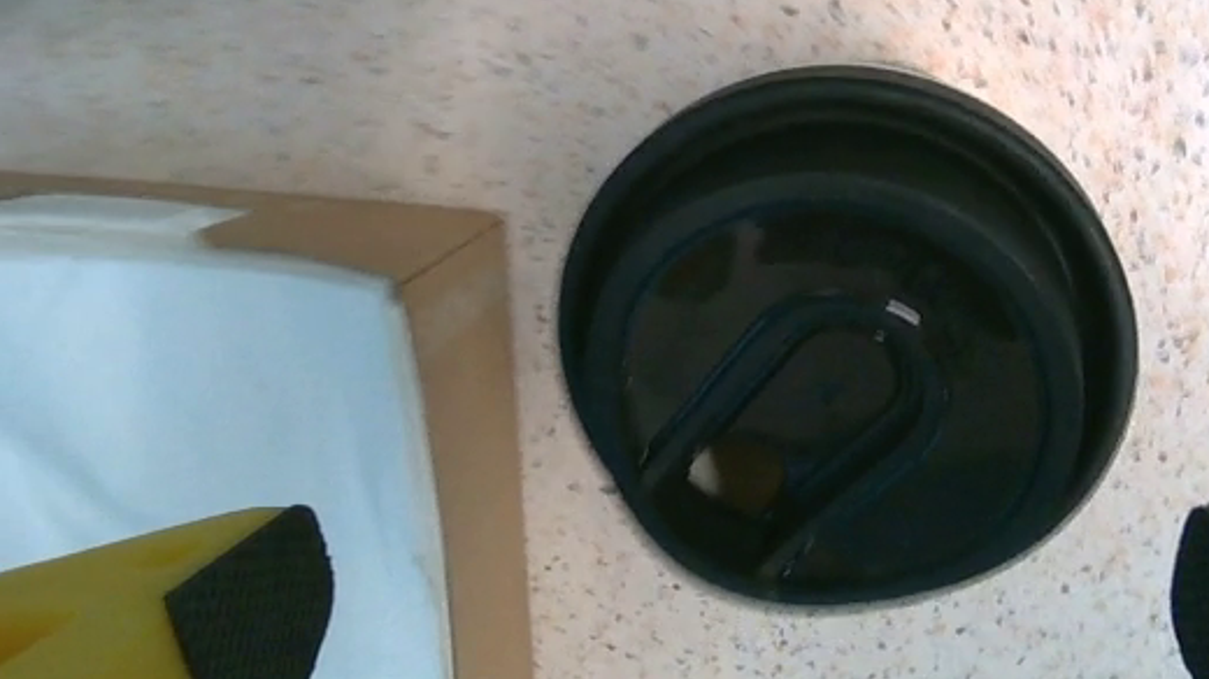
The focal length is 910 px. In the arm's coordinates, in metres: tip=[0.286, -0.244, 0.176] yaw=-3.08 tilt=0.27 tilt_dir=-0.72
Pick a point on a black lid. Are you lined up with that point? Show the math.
Black lid: at (847, 315)
Going straight down, the gripper lands at: (805, 383)
Offset right in the image: about 0.006 m
Offset up in the image: about 0.013 m
Image right, in the arm's axes = (cos(yaw), sin(yaw)) = (cos(-3.08), sin(-3.08)) = (-0.998, -0.062)
Image up, in the arm's axes = (-sin(yaw), cos(yaw)) = (0.062, -0.998)
Move = offset right * image right + offset up * image up = 0.006 * (-0.998, -0.062) + 0.013 * (0.062, -0.998) = (-0.005, -0.013) m
Goal = tip + move = (0.286, -0.244) + (-0.005, -0.013) = (0.281, -0.257) m
Distance to move = sqrt((-0.005)^2 + (-0.013)^2) = 0.014 m
Lined up (within 0.02 m)? 0.014 < 0.02, so yes
